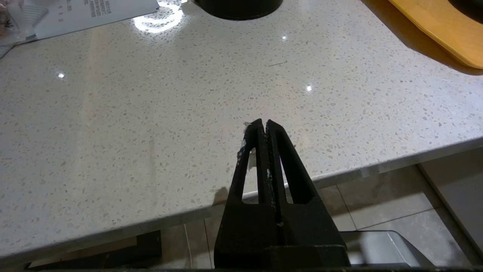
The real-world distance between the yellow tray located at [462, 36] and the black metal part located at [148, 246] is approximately 0.96 m.
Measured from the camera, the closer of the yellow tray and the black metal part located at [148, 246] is the yellow tray.
